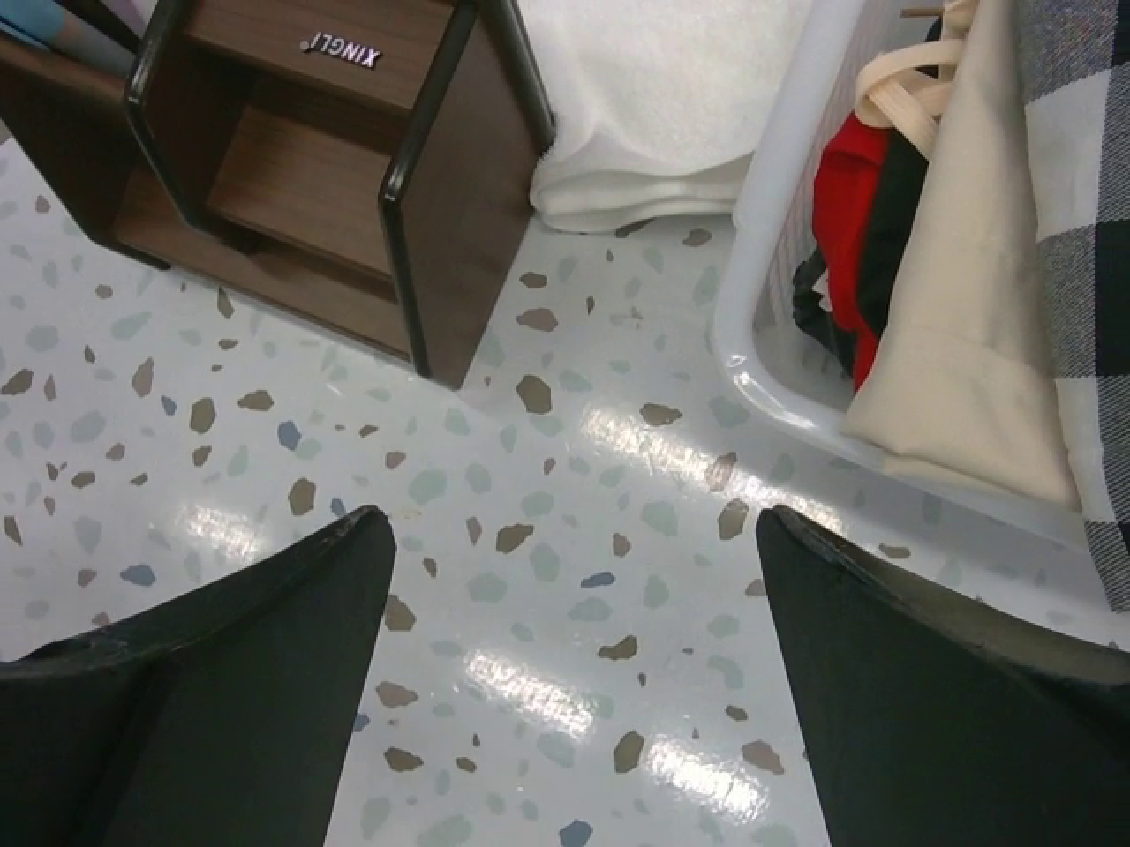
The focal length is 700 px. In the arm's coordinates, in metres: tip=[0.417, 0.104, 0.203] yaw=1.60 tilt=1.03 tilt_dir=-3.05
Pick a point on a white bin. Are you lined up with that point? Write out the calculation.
White bin: pixel (850, 34)
Where the gripper would land if it went straight down: (618, 529)
Error right in the image ~ 0.089 m
Error up in the image ~ 0.168 m
Image right, in the arm's axes = (cos(yaw), sin(yaw)) = (cos(1.60), sin(1.60)) = (-0.029, 1.000)
Image up, in the arm's axes = (-sin(yaw), cos(yaw)) = (-1.000, -0.029)
Move = error right * image right + error up * image up = 0.089 * (-0.029, 1.000) + 0.168 * (-1.000, -0.029) = (-0.171, 0.084) m
New position = tip + move = (0.417, 0.104) + (-0.171, 0.084) = (0.246, 0.188) m
Length of the move = sqrt((-0.171)**2 + 0.084**2) = 0.191 m
Lined up (within 0.02 m)? 0.191 >= 0.02, so no
